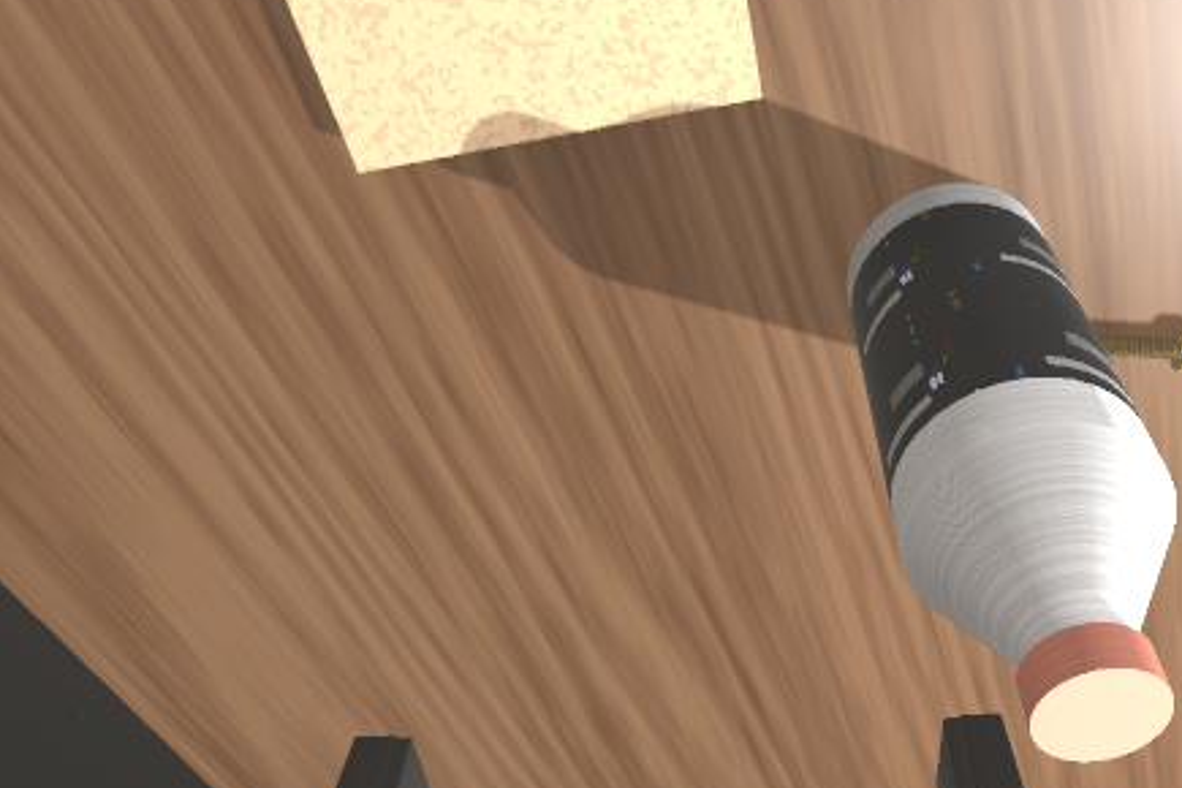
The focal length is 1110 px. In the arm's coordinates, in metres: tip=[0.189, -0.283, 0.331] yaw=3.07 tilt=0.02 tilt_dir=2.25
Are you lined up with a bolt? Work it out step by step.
Bolt: at (1169, 349)
Where the gripper would land: (692, 96)
Error right in the image ≈ 0.160 m
Error up in the image ≈ -0.098 m
Image right, in the arm's axes = (cos(yaw), sin(yaw)) = (cos(3.07), sin(3.07)) = (-0.997, 0.072)
Image up, in the arm's axes = (-sin(yaw), cos(yaw)) = (-0.072, -0.997)
Move = error right * image right + error up * image up = 0.160 * (-0.997, 0.072) + (-0.098) * (-0.072, -0.997) = (-0.152, 0.109) m
Target = tip + move = (0.189, -0.283) + (-0.152, 0.109) = (0.037, -0.174) m
Distance to move = sqrt((-0.152)^2 + 0.109^2) = 0.187 m
Lined up (within 0.02 m)? 0.187 >= 0.02, so no
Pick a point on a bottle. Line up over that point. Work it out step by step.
Bottle: at (1014, 463)
Where the gripper would land: (692, 96)
Error right in the image ≈ 0.071 m
Error up in the image ≈ -0.044 m
Image right, in the arm's axes = (cos(yaw), sin(yaw)) = (cos(3.07), sin(3.07)) = (-0.997, 0.072)
Image up, in the arm's axes = (-sin(yaw), cos(yaw)) = (-0.072, -0.997)
Move = error right * image right + error up * image up = 0.071 * (-0.997, 0.072) + (-0.044) * (-0.072, -0.997) = (-0.068, 0.049) m
Target = tip + move = (0.189, -0.283) + (-0.068, 0.049) = (0.121, -0.234) m
Distance to move = sqrt((-0.068)^2 + 0.049^2) = 0.084 m
Lined up before moving (within 0.02 m)? 0.084 >= 0.02, so no
